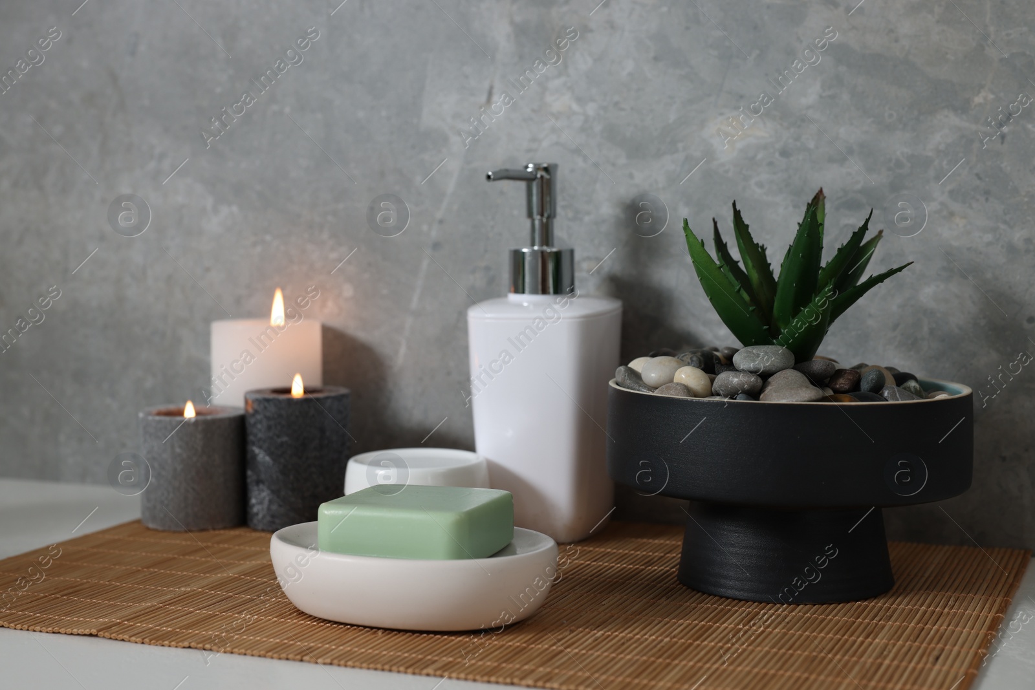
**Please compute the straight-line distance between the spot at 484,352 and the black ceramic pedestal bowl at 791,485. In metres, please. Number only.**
0.208

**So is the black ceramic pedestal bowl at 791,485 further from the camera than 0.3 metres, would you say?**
Yes

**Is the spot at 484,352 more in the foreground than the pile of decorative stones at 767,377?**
No

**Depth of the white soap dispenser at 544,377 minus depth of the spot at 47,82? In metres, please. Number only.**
-0.173

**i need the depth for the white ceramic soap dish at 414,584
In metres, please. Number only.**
0.633

